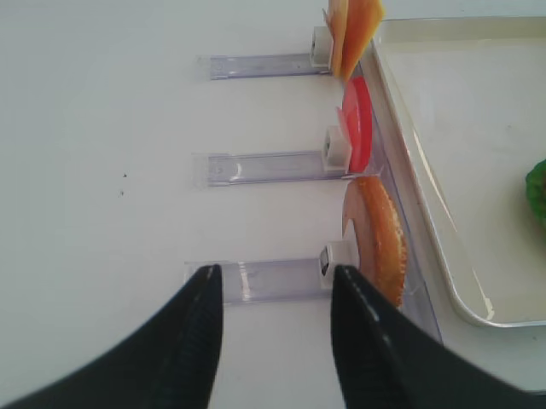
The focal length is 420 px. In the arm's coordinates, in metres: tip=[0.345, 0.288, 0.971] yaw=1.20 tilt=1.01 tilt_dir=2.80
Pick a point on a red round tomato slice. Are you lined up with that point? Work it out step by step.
Red round tomato slice: pixel (357, 123)
Going straight down, the gripper lands at: (285, 403)
Offset right in the image ≈ 0.063 m
Offset up in the image ≈ 0.192 m
Image right, in the arm's axes = (cos(yaw), sin(yaw)) = (cos(1.20), sin(1.20)) = (0.362, 0.932)
Image up, in the arm's axes = (-sin(yaw), cos(yaw)) = (-0.932, 0.362)
Move = offset right × image right + offset up × image up = 0.063 × (0.362, 0.932) + 0.192 × (-0.932, 0.362) = (-0.156, 0.128) m
Target = tip + move = (0.345, 0.288) + (-0.156, 0.128) = (0.189, 0.416) m
Length of the move = √((-0.156)² + 0.128²) = 0.202 m
Lined up (within 0.02 m)? 0.202 ≥ 0.02, so no
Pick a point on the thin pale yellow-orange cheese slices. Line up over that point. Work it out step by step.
Thin pale yellow-orange cheese slices: pixel (354, 25)
Going straight down, the gripper lands at: (285, 403)
Offset right in the image ≈ 0.077 m
Offset up in the image ≈ 0.331 m
Image right, in the arm's axes = (cos(yaw), sin(yaw)) = (cos(1.20), sin(1.20)) = (0.362, 0.932)
Image up, in the arm's axes = (-sin(yaw), cos(yaw)) = (-0.932, 0.362)
Move = offset right × image right + offset up × image up = 0.077 × (0.362, 0.932) + 0.331 × (-0.932, 0.362) = (-0.281, 0.192) m
Target = tip + move = (0.345, 0.288) + (-0.281, 0.192) = (0.064, 0.480) m
Length of the move = √((-0.281)² + 0.192²) = 0.340 m
Lined up already (within 0.02 m)? 0.340 ≥ 0.02, so no
